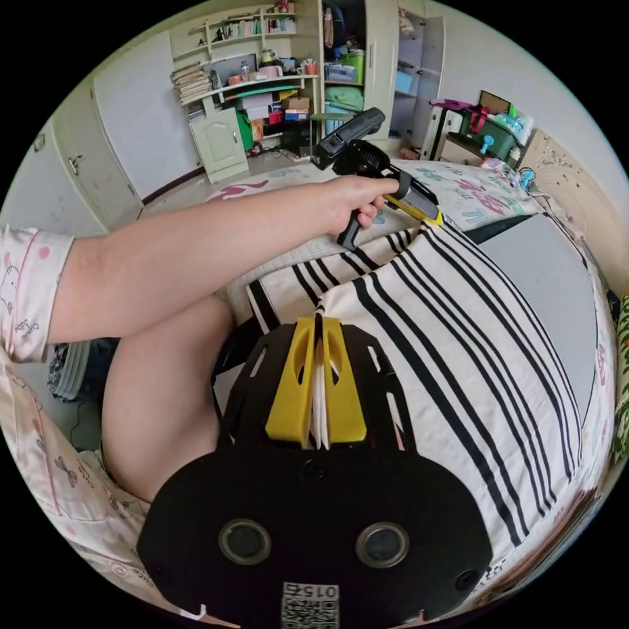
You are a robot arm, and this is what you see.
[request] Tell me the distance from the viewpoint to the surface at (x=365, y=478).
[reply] The surface at (x=365, y=478) sits about 4.0 cm away.
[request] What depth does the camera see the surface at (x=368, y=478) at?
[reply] The camera is 4.0 cm from the surface at (x=368, y=478).
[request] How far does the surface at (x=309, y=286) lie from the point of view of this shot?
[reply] Roughly 23.7 cm from the viewpoint.
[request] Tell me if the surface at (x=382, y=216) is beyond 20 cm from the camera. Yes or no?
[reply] Yes
